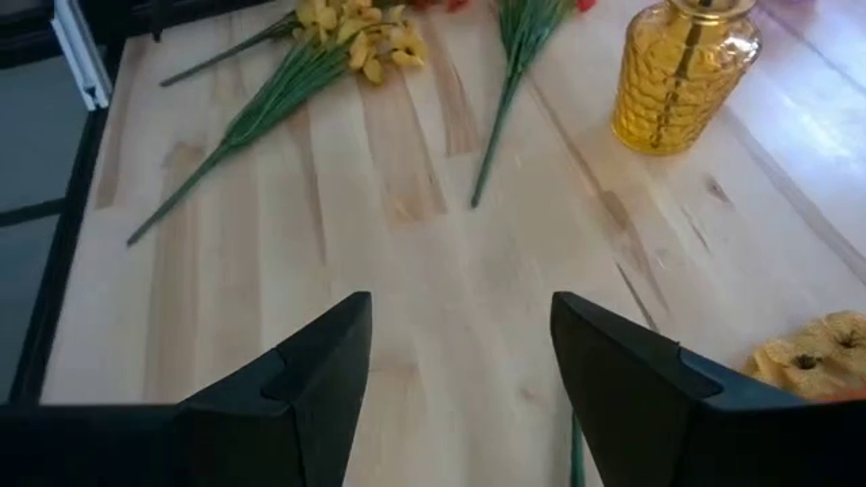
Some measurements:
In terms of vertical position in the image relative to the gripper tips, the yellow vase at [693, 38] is further up.
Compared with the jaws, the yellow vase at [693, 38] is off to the right.
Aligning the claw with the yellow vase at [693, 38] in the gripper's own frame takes 13.3 cm right and 7.5 cm up.
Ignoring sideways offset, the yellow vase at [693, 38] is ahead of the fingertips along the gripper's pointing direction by 16.6 cm.
